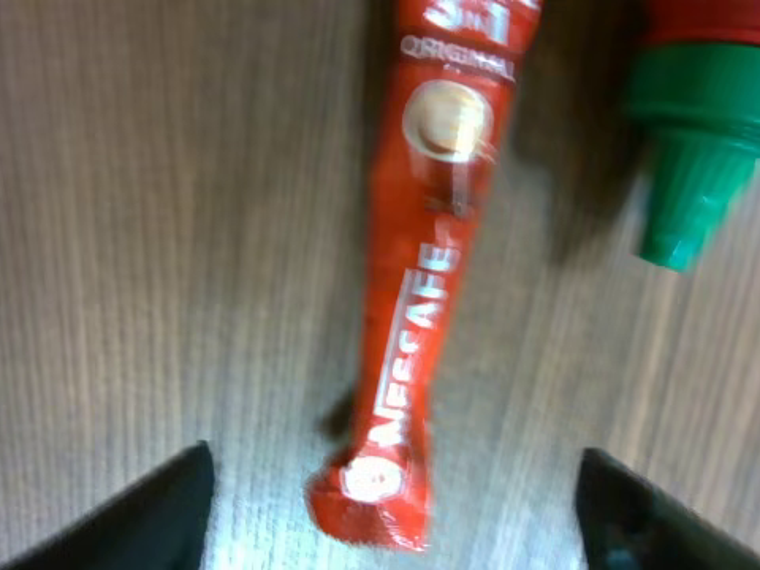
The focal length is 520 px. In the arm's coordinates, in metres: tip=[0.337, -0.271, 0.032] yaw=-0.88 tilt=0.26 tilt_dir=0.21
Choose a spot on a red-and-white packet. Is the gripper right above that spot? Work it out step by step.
Red-and-white packet: pixel (464, 38)
Where the gripper would land: (380, 407)
Error right in the image ~ 0.018 m
Error up in the image ~ 0.081 m
Image right, in the arm's axes = (cos(yaw), sin(yaw)) = (cos(-0.88), sin(-0.88)) = (0.637, -0.771)
Image up, in the arm's axes = (-sin(yaw), cos(yaw)) = (0.771, 0.637)
Move = error right * image right + error up * image up = 0.018 * (0.637, -0.771) + 0.081 * (0.771, 0.637) = (0.074, 0.038) m
New position = tip + move = (0.337, -0.271) + (0.074, 0.038) = (0.411, -0.233) m
Length of the move = sqrt(0.074**2 + 0.038**2) = 0.083 m
Lined up (within 0.02 m)? 0.083 >= 0.02, so no
